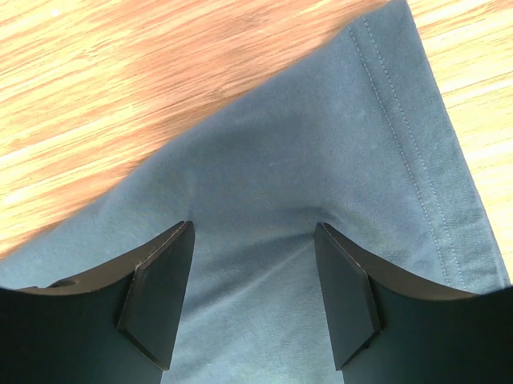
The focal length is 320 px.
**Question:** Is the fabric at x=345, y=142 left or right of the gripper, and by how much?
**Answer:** Right 4.2 cm.

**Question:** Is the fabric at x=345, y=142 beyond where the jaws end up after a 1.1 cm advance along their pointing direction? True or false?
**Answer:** True.

